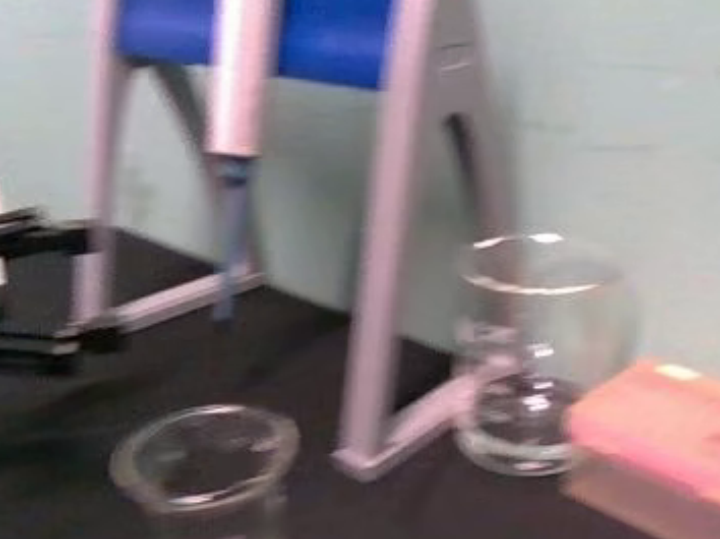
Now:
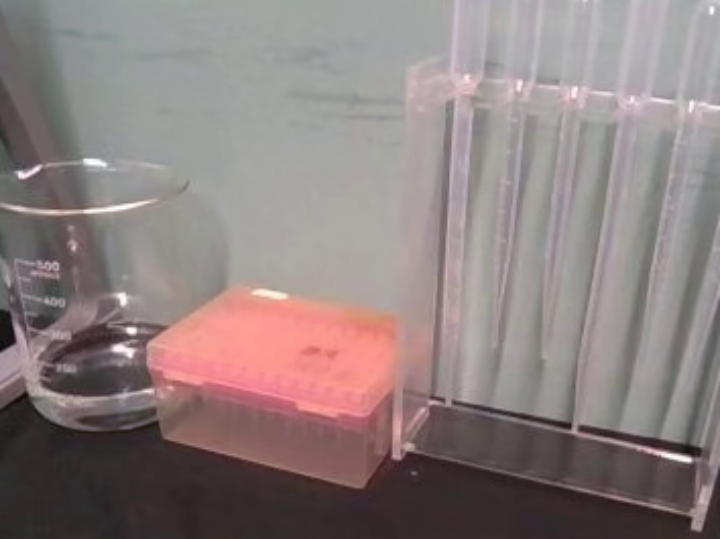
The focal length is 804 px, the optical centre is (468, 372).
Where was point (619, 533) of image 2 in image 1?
out of view
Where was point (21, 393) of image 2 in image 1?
[450, 428]
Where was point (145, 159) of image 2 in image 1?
[581, 235]
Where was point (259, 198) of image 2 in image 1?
[681, 282]
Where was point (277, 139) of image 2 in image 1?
[710, 231]
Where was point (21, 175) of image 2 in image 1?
[478, 245]
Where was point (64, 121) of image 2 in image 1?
[517, 196]
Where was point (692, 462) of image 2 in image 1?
out of view
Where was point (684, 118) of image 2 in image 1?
out of view
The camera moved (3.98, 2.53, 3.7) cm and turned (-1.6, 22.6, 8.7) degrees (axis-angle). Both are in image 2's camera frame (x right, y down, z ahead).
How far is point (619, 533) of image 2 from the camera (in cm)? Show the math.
Same point in image 1: out of view, so can't triangulate
Depth by eye ≈ 36.1 cm
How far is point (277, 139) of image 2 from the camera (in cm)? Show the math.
Same point in image 1: (710, 231)
Lens distortion: small
With the camera's turn undone = (710, 231) rotated by (1.6, -22.6, -8.7) degrees = (362, 202)
Disparity in x = 362 - 277 = 85 px
Pixels from centre = 362 - 468 = -106 px
Depth = (focal length × move right - pixels from centre × move ahead) / disparity = (804 × 3.98 - (-106) × 3.7) / 85 = (3199.92 - (-392.2)) / 85 = 3592.12 / 85 = 42.3 cm
